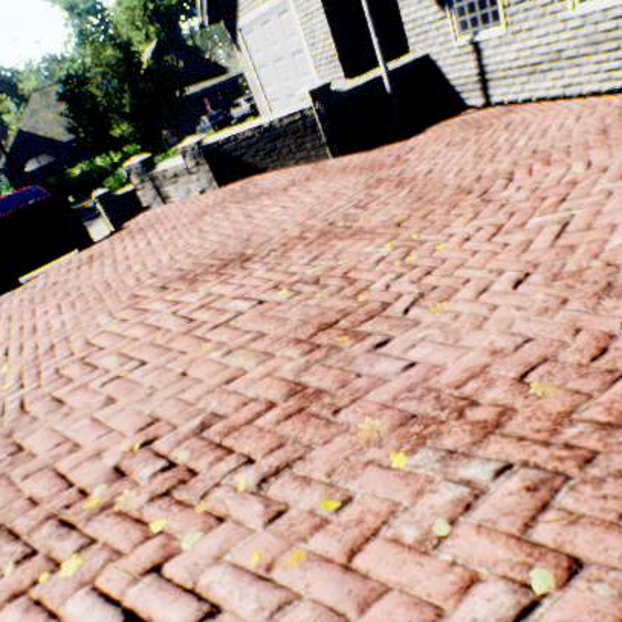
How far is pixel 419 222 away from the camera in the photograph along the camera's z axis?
4.56 m

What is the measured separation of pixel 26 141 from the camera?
35656mm

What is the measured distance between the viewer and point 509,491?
6.42ft

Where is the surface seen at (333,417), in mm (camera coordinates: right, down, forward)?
(122, 566, 2630)

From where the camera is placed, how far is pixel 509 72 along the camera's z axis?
707 centimetres

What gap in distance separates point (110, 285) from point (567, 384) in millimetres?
5029

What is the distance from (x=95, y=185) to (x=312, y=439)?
105 feet

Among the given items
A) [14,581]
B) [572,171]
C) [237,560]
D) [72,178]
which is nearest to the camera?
[237,560]

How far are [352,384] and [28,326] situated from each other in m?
4.45

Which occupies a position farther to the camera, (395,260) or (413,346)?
(395,260)

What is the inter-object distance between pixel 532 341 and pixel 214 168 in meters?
6.87

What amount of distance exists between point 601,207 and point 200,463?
3401mm

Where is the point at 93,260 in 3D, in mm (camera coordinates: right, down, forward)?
(-3233, -760, 7285)

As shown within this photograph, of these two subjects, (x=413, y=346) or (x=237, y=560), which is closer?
(x=237, y=560)

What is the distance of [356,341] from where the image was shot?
124 inches

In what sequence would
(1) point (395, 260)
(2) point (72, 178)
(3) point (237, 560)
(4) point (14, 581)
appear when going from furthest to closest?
(2) point (72, 178) → (1) point (395, 260) → (4) point (14, 581) → (3) point (237, 560)

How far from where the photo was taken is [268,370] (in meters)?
3.19

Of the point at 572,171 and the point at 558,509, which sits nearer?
the point at 558,509

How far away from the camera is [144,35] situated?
68.8 metres

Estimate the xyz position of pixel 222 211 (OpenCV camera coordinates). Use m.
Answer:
(-1.26, -1.42, 6.90)

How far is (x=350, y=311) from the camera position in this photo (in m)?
3.51

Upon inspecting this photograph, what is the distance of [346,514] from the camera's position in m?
2.10

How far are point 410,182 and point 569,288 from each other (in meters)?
3.07
